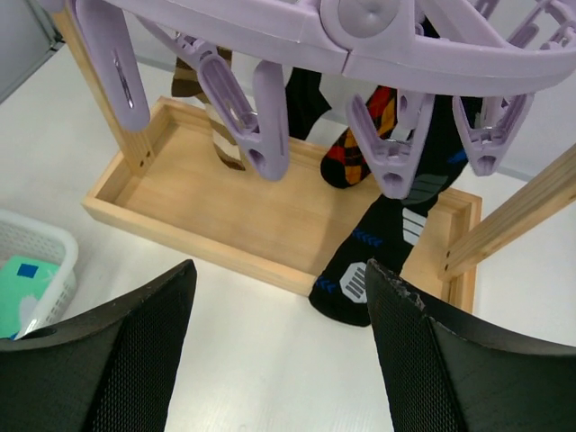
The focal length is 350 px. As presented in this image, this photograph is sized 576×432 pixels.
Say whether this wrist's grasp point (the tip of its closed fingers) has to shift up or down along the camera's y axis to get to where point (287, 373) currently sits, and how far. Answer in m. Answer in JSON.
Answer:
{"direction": "down", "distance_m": 0.184}

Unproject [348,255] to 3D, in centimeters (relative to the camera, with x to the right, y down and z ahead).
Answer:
(7.9, 4.7, 45.9)

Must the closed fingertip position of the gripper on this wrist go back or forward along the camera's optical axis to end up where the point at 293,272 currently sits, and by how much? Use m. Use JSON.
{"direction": "forward", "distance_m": 0.328}

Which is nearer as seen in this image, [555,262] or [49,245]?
[49,245]

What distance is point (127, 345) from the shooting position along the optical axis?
87 mm

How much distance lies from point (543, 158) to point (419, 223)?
14.83 inches

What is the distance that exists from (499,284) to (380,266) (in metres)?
0.512

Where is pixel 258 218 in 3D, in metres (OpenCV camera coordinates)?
(-0.047, -0.001, 0.566)

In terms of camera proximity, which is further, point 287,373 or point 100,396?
point 287,373

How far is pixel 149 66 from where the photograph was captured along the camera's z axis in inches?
28.58

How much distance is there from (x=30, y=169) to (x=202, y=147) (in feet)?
0.939

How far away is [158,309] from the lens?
0.108 meters

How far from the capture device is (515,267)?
56.3 cm

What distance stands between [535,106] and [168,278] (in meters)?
0.652

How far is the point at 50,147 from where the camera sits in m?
0.608

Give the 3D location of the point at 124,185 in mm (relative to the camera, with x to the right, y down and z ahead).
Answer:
(-265, -54, 570)

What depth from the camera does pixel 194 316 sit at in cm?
49.0

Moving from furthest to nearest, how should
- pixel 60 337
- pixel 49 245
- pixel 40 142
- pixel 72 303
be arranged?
pixel 40 142
pixel 72 303
pixel 49 245
pixel 60 337

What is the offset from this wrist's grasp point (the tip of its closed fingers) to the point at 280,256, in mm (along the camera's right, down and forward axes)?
(-8, 36, 389)

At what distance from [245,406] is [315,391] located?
91 millimetres

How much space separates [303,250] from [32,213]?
428 mm

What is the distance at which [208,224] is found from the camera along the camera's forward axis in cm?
55.5

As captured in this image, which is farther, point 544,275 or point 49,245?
point 544,275

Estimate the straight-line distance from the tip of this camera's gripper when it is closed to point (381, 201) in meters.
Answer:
0.310

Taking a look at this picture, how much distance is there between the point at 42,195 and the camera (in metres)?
0.562

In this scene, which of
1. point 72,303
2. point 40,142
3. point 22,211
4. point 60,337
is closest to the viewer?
point 60,337

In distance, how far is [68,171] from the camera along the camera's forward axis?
0.588 meters
